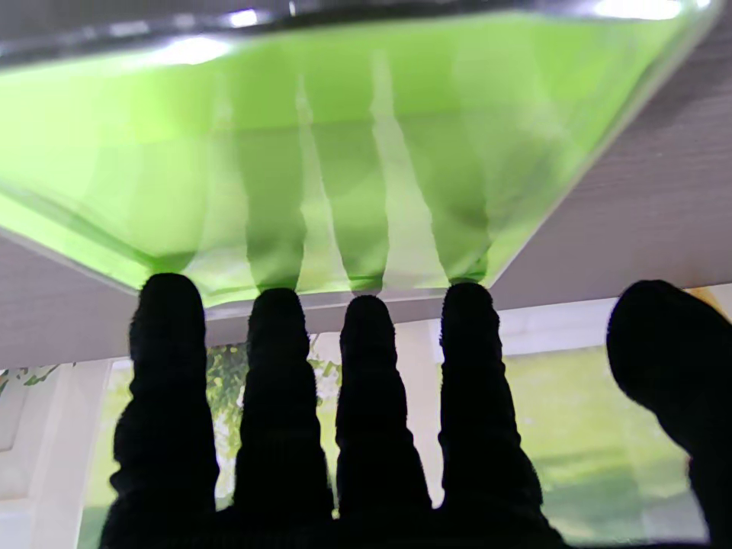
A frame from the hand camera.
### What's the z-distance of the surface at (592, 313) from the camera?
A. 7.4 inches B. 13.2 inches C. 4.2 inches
B.

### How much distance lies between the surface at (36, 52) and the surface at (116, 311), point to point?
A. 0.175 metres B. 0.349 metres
A.

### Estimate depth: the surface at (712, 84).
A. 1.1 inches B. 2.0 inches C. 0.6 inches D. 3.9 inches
D.

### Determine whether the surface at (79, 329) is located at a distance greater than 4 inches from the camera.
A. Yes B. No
A.

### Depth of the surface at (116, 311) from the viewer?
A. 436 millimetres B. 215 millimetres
B.

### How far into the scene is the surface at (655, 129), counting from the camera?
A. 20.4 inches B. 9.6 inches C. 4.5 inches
C.

